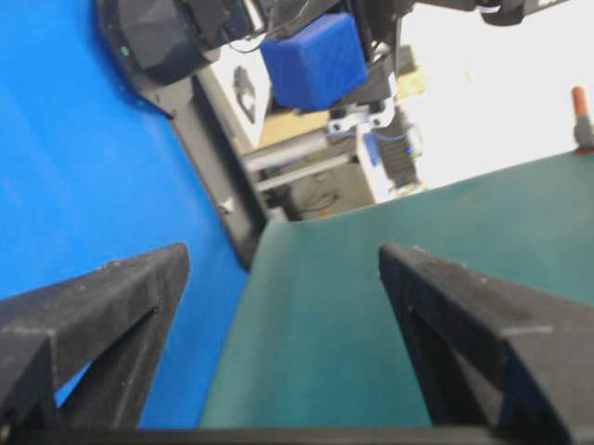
Work out whether the block at (314, 60) or the spot at pixel (534, 28) is the more distant one.
Answer: The spot at pixel (534, 28).
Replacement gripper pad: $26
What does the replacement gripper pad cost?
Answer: The replacement gripper pad costs $26.
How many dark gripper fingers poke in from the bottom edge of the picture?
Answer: Two
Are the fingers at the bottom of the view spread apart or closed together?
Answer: Spread apart
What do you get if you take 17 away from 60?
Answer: 43
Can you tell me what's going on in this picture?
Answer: A tilted wrist-camera view shows two dark gripper fingers near green and blue surfaces, with a blue block by another dark robotic gripper and a cluttered room behind.
